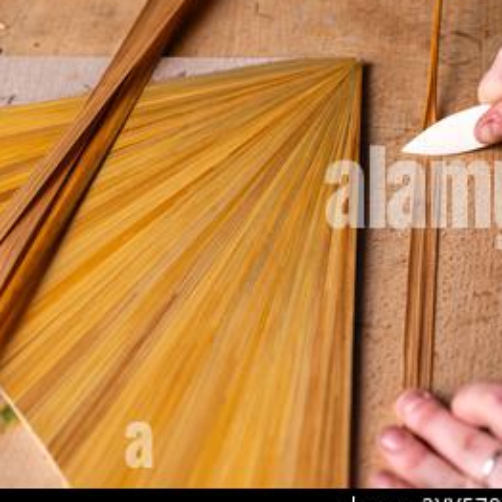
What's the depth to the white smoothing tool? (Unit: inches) 38.0 inches
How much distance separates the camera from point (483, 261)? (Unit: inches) 36.3 inches
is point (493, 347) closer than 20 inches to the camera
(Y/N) N
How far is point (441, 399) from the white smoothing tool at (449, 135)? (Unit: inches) 7.7 inches
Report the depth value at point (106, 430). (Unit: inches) 33.0 inches
